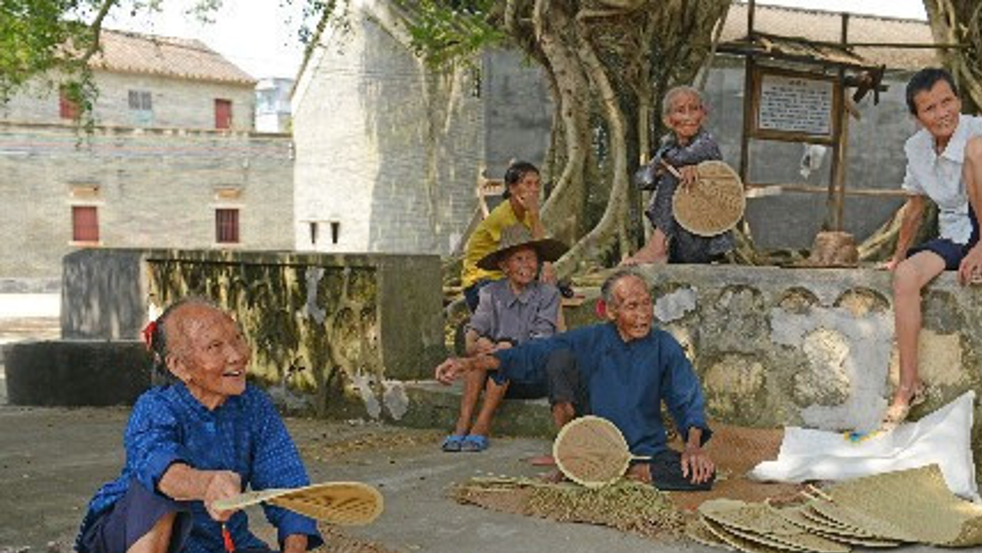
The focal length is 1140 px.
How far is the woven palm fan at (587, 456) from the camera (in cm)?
450.8
